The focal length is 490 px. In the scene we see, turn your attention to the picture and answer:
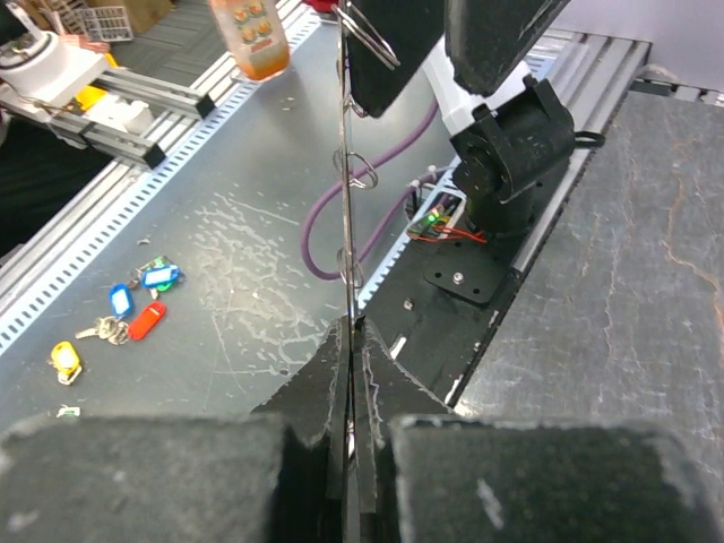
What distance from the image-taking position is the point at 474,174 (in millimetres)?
395

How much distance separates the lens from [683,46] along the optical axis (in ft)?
1.860

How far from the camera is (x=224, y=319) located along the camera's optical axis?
1.661 feet

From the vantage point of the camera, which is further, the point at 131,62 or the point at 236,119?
the point at 131,62

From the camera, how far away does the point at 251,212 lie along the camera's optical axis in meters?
0.582

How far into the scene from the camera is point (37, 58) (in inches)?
29.08

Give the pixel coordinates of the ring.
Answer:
(344, 170)

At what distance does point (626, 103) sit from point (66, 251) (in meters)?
0.698

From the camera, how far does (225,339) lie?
1.614ft

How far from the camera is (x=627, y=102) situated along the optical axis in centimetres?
54.5

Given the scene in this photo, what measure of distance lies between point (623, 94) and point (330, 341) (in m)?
0.575

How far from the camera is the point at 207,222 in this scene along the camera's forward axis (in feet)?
1.935

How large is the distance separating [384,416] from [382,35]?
128 mm

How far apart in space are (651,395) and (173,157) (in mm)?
622

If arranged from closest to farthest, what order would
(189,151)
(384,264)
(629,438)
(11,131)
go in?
(629,438), (384,264), (189,151), (11,131)

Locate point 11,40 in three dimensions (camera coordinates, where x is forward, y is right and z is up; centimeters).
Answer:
(73.4, -53.2, 35.2)

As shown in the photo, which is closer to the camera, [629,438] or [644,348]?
[629,438]

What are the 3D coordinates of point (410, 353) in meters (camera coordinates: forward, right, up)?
(0.439, 0.043, -0.074)
